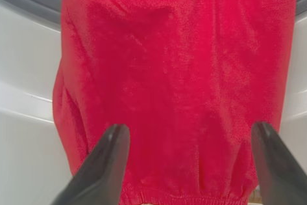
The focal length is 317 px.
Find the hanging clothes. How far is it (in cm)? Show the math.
Pixel: (175, 35)
Edge pixels: (61, 60), (285, 81)
Size in the image = sqrt((285 - 61)^2 + (81 - 60)^2) = 225 px
Real size: about 13.7 cm
Depth = focal length * real size / size in the image = 317 * 13.7 / 225 = 19.3 cm
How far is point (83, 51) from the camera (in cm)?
18.3
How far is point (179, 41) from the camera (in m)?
0.178
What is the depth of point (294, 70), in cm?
24.2
